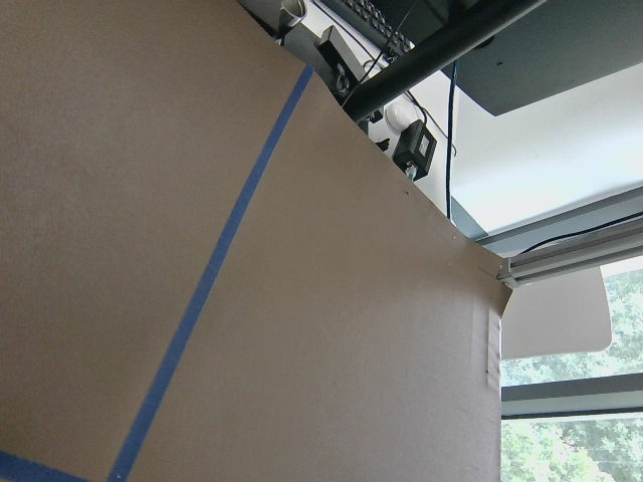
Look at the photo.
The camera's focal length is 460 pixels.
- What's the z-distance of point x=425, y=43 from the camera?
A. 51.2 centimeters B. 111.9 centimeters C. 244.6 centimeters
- A.
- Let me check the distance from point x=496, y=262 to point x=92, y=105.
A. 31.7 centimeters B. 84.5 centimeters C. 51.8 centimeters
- C.
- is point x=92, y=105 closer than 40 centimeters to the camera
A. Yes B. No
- A.
